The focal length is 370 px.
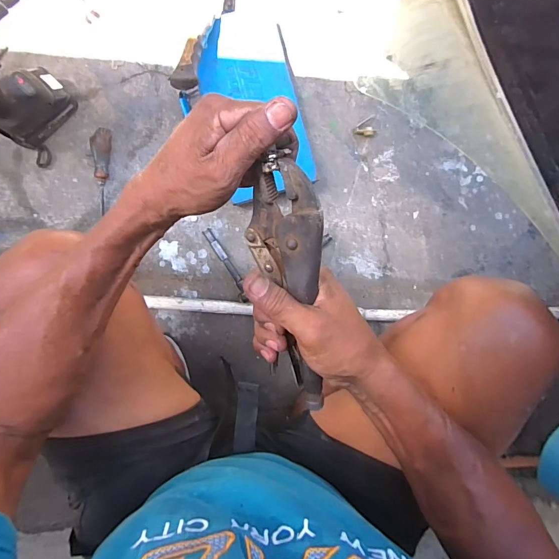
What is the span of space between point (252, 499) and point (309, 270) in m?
0.199

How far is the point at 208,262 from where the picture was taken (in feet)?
2.150

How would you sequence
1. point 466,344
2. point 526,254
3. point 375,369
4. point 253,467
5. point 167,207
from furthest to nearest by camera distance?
point 526,254 → point 253,467 → point 466,344 → point 375,369 → point 167,207

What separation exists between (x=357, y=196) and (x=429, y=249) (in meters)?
0.166

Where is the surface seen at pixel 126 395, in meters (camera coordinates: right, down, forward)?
(-0.155, 0.112, 0.386)

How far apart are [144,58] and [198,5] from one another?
0.132 m

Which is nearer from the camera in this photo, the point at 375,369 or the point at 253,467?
the point at 375,369

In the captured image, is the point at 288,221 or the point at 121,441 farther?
the point at 121,441

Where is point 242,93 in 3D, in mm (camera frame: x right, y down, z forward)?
(-61, -310, 572)

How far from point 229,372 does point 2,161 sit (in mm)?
519

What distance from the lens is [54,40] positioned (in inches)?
22.11

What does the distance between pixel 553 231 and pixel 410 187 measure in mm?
301

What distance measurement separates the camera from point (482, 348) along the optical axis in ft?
1.114

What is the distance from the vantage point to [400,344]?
0.405 m

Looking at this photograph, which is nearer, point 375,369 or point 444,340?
point 375,369

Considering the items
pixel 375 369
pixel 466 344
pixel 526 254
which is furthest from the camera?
pixel 526 254

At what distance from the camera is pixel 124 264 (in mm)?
286

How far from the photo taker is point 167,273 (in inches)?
25.64

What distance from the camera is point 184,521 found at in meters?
0.289

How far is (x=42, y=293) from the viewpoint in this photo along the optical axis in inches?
10.68

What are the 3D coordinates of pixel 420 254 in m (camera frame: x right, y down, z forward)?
(0.258, -0.055, 0.697)

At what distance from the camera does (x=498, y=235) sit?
70.5 cm

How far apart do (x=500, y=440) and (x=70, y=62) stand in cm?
78.8
